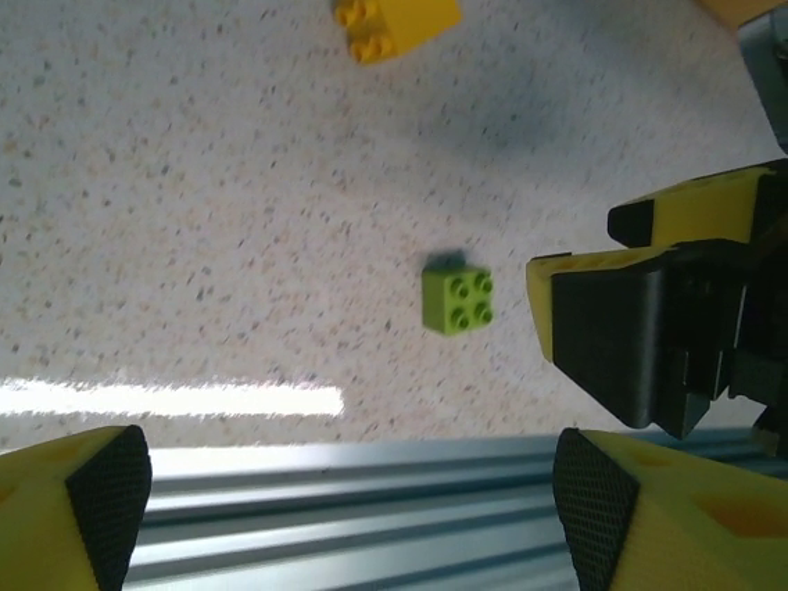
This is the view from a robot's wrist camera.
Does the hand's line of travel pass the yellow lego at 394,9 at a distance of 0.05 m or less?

no

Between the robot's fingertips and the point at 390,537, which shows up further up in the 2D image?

the robot's fingertips

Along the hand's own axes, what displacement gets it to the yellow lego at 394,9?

right 0.016 m, then up 0.063 m, then forward 0.176 m

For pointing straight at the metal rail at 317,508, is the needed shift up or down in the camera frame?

down

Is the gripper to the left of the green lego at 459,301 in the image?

yes

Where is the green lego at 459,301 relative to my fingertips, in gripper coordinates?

right 0.055 m, then down 0.073 m, then forward 0.169 m

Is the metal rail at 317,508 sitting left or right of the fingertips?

left

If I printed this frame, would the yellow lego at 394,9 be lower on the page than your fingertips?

no

